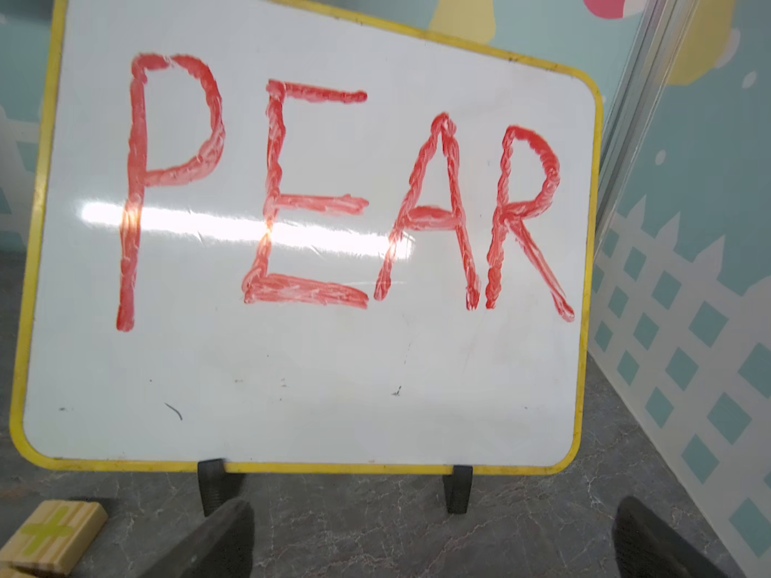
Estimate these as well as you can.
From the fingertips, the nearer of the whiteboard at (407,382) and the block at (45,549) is the whiteboard.
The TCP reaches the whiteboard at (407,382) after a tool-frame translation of 2.0 cm to the left, 6.0 cm down and 14.4 cm forward.
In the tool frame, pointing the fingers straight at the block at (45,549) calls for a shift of 19.9 cm to the left and 9.4 cm down.
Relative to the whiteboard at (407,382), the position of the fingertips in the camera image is lower.
